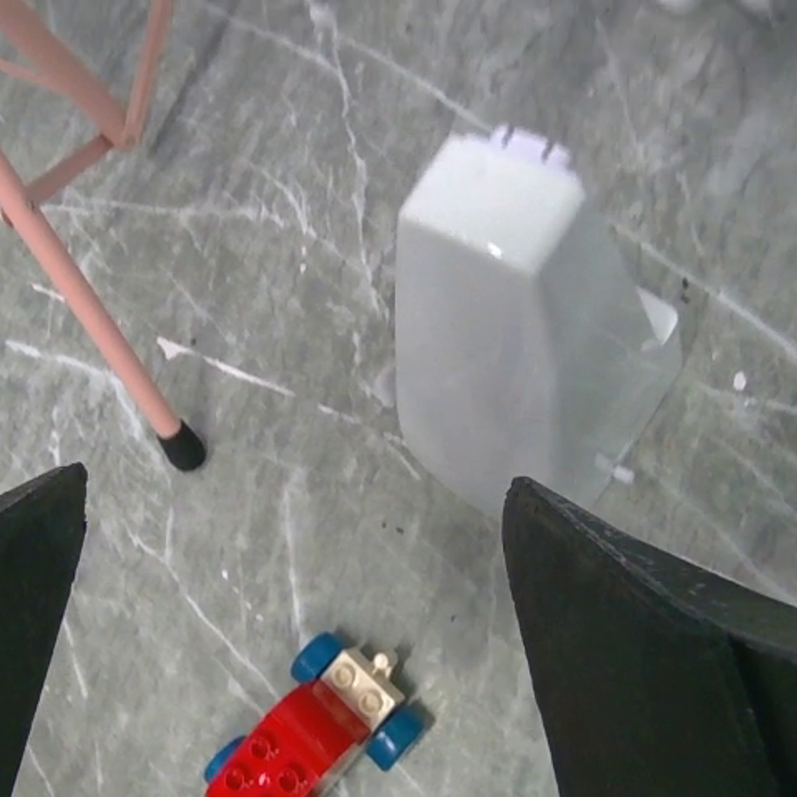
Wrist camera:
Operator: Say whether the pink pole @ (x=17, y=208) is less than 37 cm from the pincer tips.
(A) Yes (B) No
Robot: A
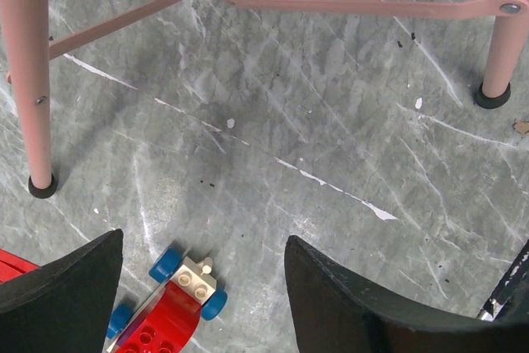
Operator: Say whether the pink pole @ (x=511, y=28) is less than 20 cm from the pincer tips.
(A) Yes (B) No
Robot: B
